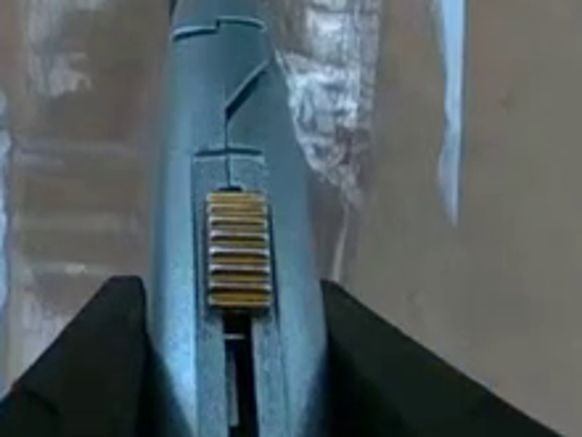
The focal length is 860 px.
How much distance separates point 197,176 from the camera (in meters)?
0.092

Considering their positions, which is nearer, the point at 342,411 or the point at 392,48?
the point at 342,411

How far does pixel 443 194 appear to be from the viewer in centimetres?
14.9

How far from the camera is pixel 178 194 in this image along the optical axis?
9.1 cm

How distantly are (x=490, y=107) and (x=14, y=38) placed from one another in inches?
3.21

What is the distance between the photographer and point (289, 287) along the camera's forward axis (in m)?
0.087

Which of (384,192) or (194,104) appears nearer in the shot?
(194,104)

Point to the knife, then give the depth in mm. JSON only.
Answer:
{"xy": [215, 125], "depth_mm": 96}

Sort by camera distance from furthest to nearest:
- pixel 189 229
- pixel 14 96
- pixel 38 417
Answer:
pixel 14 96 → pixel 189 229 → pixel 38 417

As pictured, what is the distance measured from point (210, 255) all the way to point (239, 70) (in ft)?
0.087

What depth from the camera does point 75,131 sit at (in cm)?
14.6

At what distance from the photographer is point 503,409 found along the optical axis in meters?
0.075

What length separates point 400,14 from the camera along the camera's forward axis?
14.5 cm

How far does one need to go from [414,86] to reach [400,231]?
24 mm

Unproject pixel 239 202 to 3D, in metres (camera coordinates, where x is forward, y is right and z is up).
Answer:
(0.089, -0.006, 0.002)

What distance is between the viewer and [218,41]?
10.4cm

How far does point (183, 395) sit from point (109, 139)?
78mm

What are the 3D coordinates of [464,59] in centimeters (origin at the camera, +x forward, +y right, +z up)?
(14.8, 2.8, 2.7)
